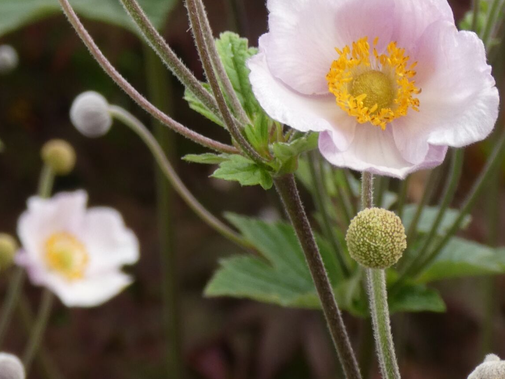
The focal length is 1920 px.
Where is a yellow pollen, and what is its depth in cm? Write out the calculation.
Location: (373, 81)
Endpoints: (332, 61), (418, 105)
Apparent size = √((418 − 332)² + (105 − 61)²) = 97 px
Real size ≈ 2.4 cm
Distance = focal length × real size / apparent size = 1920 × 2.4 / 97 = 47.5 cm
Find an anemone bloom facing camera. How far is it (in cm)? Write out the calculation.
Location: (372, 67)
Endpoints: (269, 1), (485, 136)
Apparent size = √((485 − 269)² + (136 − 1)²) = 255 px
Real size ≈ 6.2 cm
Distance = focal length × real size / apparent size = 1920 × 6.2 / 255 = 46.7 cm
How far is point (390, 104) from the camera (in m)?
0.475
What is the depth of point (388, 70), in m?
0.480
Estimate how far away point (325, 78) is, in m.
0.472
